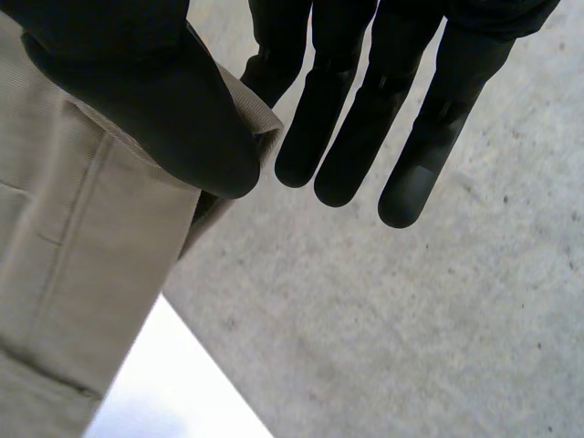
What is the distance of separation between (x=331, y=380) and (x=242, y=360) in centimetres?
17.3

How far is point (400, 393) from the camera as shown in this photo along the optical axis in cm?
63.0

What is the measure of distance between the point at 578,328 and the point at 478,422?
0.745ft

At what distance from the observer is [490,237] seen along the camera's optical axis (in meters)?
0.613

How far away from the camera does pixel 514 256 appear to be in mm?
604

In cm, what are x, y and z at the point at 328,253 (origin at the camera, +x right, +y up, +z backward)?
(7.4, -6.9, -66.6)

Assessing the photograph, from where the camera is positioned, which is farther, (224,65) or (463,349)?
(224,65)

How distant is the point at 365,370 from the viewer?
64.4 cm

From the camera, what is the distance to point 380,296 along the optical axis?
64.4cm

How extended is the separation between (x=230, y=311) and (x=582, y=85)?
2.411 ft

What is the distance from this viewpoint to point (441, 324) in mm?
622

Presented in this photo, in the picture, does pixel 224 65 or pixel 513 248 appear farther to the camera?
pixel 224 65

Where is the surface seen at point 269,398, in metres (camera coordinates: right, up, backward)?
(-0.036, -0.345, -0.676)

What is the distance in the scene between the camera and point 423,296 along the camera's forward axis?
0.630 m

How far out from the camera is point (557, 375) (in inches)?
22.96

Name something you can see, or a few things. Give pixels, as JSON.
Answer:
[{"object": "shorts", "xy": [74, 256]}]

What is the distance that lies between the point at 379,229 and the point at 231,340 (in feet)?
1.160
